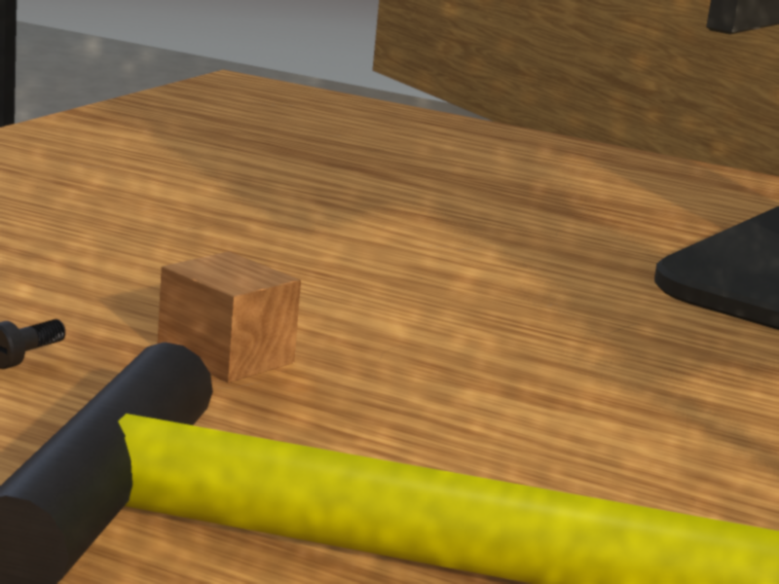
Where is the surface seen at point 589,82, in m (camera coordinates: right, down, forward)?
(0.609, -0.638, 4.729)

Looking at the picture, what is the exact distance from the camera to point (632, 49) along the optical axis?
454.9 centimetres

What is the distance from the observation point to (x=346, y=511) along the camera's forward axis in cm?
39.9

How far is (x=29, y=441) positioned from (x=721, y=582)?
0.20 m

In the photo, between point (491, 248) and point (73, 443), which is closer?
point (73, 443)

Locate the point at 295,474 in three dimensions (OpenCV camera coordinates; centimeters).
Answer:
(-2.4, 4.7, 40.2)

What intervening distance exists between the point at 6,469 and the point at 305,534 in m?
0.09

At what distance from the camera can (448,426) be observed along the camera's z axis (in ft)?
1.63

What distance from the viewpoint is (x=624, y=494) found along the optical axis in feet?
1.51

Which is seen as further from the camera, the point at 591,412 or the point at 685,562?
the point at 591,412

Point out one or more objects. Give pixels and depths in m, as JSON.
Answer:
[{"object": "block", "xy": [230, 313], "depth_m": 0.505}]

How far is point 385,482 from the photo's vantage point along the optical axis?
1.312 feet

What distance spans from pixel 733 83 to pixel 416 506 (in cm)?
397.5

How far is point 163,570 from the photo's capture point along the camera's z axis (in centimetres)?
39.4

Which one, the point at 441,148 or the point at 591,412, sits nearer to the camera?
the point at 591,412

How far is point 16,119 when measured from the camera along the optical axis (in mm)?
4570

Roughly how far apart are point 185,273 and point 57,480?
15.0 centimetres

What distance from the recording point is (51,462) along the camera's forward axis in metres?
0.39
